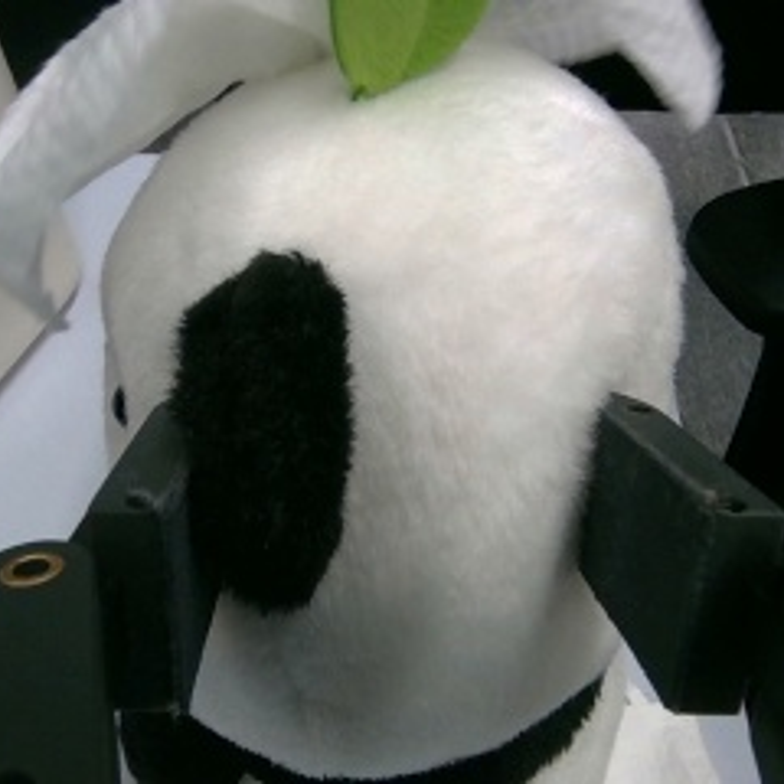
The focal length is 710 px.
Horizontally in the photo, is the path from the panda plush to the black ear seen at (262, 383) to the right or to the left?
Left
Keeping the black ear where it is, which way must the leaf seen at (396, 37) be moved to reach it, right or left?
Left
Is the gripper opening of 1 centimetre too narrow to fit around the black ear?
Yep
